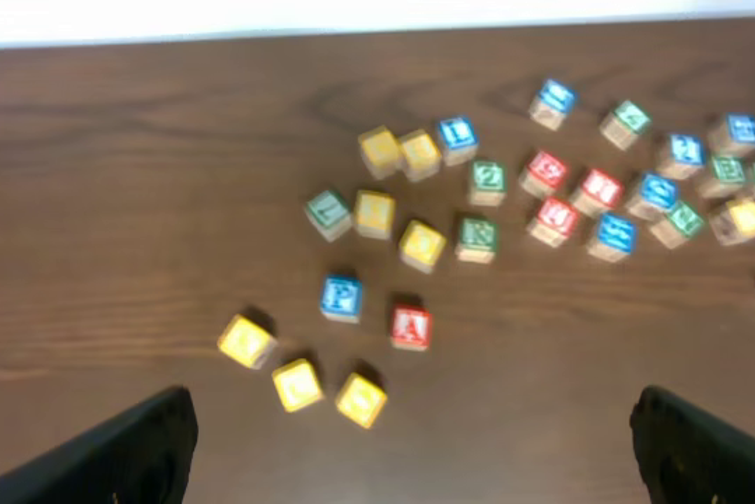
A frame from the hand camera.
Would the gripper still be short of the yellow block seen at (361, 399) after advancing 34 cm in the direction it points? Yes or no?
No
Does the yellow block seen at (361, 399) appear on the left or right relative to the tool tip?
Left
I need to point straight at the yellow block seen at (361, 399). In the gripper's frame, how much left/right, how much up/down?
Left: 3.9 cm, down: 19.5 cm
